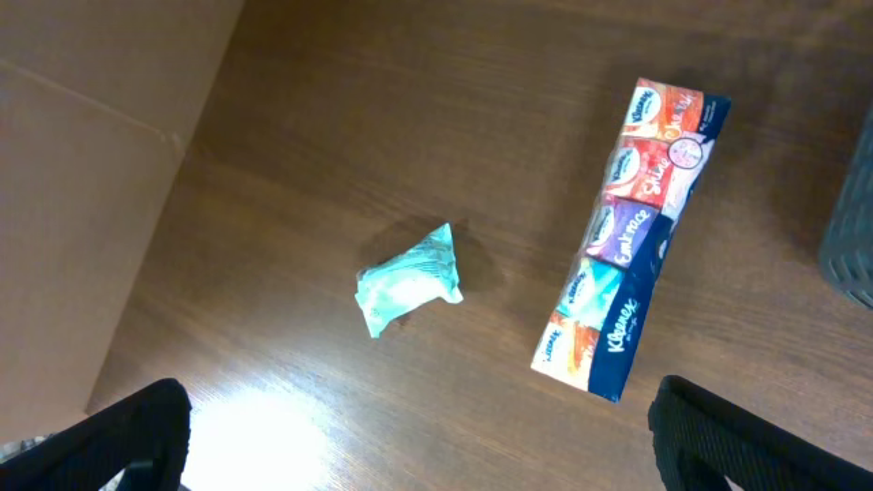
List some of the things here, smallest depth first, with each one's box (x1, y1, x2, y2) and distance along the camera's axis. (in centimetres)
- Kleenex tissue pack: [532, 79, 730, 402]; 35.4 cm
- light blue plastic wrapper: [355, 224, 462, 338]; 42.5 cm
- brown cardboard box: [0, 0, 243, 442]; 49.4 cm

